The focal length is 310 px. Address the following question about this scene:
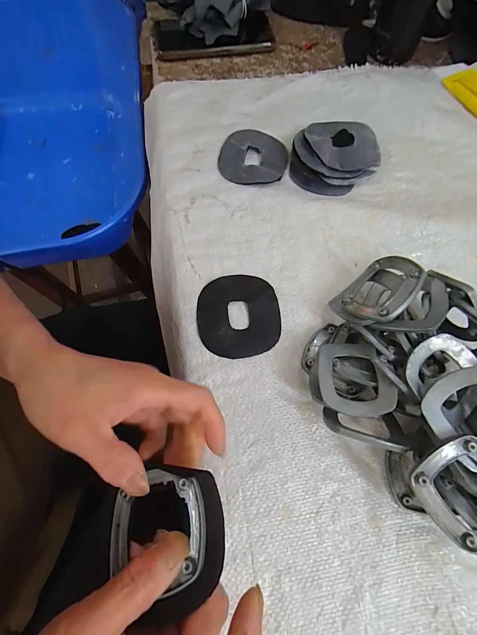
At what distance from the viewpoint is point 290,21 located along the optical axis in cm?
46.7

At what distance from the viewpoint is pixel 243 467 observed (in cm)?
24.7

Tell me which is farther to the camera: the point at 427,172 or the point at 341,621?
the point at 427,172

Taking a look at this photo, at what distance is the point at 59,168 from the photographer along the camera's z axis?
27.39 inches

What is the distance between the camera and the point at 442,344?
23.5cm

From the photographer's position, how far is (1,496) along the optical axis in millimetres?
218

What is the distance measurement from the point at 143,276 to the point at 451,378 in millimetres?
777

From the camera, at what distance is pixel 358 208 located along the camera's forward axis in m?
0.336

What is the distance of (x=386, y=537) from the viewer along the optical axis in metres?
0.232

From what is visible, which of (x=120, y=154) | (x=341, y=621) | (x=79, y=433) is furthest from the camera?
(x=120, y=154)

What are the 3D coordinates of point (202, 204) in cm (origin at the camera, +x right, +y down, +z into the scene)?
(-3.9, -12.3, 33.3)

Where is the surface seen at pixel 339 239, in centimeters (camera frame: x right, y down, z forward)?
(10.8, -8.3, 32.7)

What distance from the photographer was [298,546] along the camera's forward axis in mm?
229

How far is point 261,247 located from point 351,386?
161 millimetres

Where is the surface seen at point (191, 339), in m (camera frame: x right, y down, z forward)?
(-0.043, 0.021, 0.284)

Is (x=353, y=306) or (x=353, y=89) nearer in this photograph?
(x=353, y=306)

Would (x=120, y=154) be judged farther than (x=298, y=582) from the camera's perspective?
Yes

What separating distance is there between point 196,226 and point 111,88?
2.043 ft

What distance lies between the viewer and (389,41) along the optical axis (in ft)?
1.389

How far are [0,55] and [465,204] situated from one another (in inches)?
37.34

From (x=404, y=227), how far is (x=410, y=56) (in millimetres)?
316

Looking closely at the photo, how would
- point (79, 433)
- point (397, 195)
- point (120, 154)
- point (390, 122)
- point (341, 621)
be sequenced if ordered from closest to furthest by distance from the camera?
point (79, 433) → point (341, 621) → point (397, 195) → point (390, 122) → point (120, 154)

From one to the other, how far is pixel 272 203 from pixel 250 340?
15.9cm
